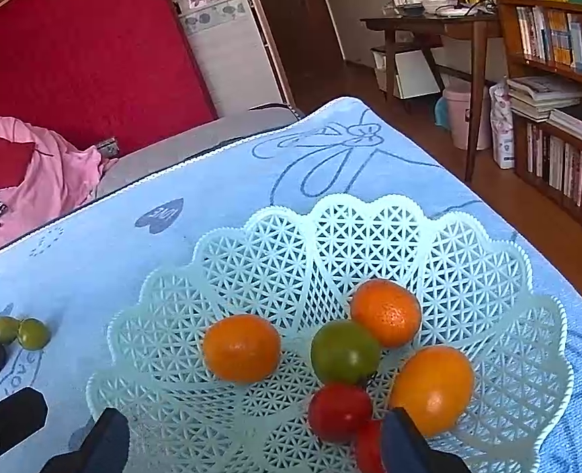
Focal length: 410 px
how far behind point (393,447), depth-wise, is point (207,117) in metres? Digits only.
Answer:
3.00
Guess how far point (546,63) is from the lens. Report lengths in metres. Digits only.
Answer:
1.31
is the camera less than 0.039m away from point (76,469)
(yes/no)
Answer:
no
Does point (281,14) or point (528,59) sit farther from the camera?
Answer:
point (281,14)
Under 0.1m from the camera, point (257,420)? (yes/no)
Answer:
no
